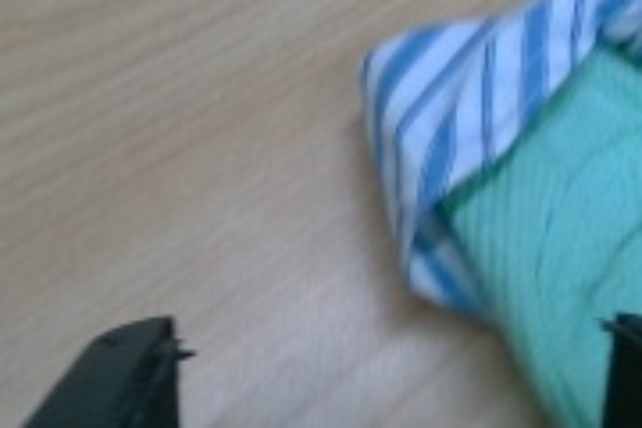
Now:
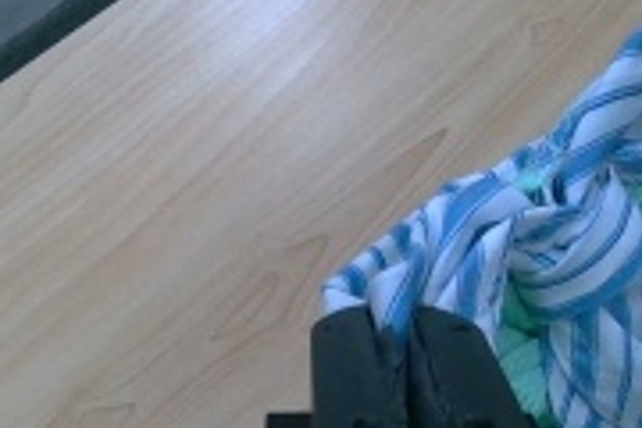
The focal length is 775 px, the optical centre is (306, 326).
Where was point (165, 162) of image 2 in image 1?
out of view
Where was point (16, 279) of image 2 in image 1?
out of view
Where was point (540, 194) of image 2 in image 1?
moved
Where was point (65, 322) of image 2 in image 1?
out of view
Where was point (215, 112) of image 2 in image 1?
out of view
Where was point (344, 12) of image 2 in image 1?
out of view
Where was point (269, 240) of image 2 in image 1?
out of view
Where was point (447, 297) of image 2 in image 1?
moved
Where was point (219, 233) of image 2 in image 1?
out of view
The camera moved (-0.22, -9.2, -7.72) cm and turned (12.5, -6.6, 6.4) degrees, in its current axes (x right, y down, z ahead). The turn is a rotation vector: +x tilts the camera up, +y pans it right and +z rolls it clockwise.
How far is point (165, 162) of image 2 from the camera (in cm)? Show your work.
In image 1: out of view, so can't triangulate
Estimated depth ≈ 33.2 cm
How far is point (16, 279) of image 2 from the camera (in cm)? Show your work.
In image 1: out of view, so can't triangulate
Estimated depth ≈ 31.1 cm
